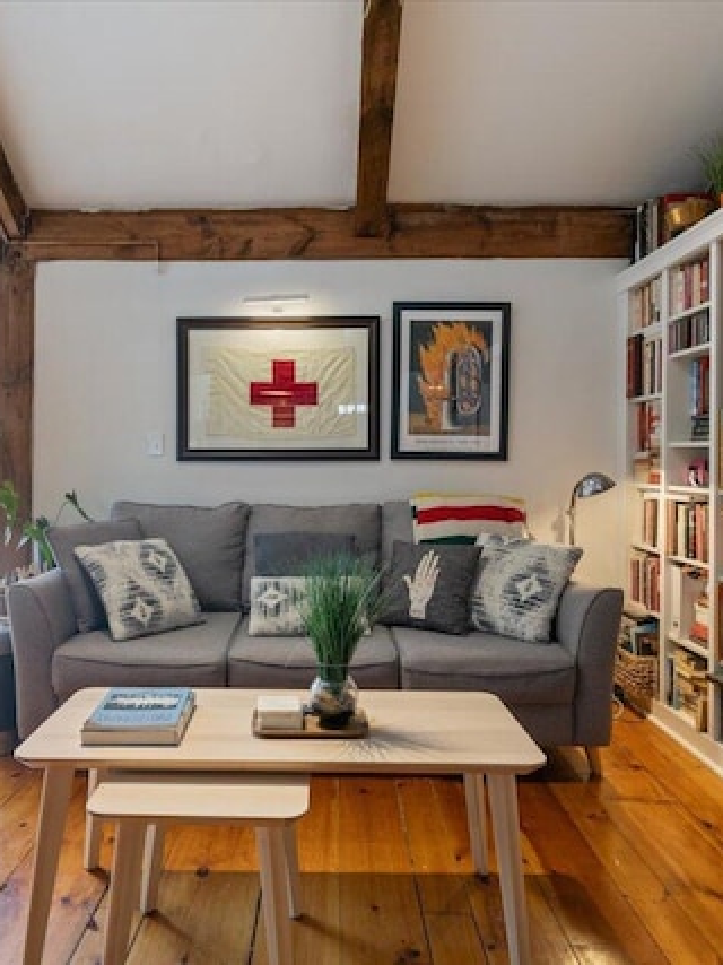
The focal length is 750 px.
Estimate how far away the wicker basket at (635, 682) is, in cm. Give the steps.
Edges: (642, 655), (638, 715)
Real size ≈ 26.1 cm
Apparent size = sqrt((642 - 638)^2 + (715 - 655)^2) = 60 px
Distance = focal length * real size / apparent size = 750 * 26.1 / 60 = 326.2 cm
